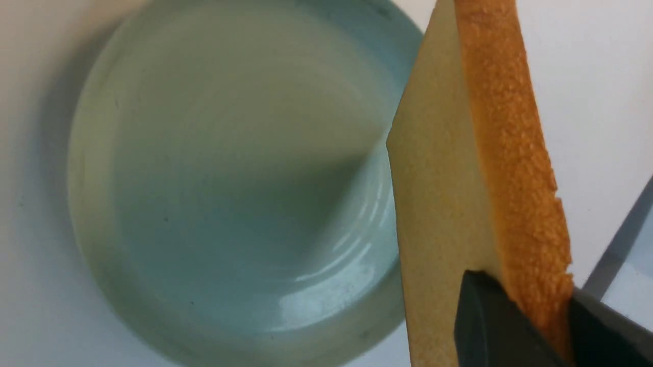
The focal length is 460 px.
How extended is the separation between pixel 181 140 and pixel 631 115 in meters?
0.301

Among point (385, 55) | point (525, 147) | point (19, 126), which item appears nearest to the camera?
point (525, 147)

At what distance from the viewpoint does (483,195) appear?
10.0 centimetres

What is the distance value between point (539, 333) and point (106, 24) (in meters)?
0.174

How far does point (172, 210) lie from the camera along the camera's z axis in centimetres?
19.4

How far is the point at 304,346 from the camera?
0.227 meters

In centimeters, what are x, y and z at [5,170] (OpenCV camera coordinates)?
(-11.7, -0.7, 16.7)

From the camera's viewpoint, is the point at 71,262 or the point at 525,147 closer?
the point at 525,147

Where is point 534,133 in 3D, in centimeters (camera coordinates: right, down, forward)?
(4.5, -1.2, 10.1)

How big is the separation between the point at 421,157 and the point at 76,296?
0.145 metres

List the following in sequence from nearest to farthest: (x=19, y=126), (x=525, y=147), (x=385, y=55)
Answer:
(x=525, y=147)
(x=19, y=126)
(x=385, y=55)

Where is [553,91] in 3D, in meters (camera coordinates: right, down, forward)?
(0.138, -0.061, 0.286)

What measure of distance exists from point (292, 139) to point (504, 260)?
5.31 inches

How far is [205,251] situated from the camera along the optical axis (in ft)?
0.661

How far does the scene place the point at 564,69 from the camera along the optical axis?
11.31 inches

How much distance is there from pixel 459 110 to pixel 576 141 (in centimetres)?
22.8

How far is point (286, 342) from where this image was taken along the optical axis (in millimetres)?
223

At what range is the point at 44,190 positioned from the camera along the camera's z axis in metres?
0.174

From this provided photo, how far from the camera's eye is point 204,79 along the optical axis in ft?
0.632

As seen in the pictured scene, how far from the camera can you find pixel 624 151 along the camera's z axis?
32.2 centimetres

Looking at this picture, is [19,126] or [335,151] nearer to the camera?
[19,126]

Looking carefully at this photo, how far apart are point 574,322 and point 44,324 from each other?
7.30 inches

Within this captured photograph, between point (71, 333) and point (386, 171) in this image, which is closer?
point (71, 333)
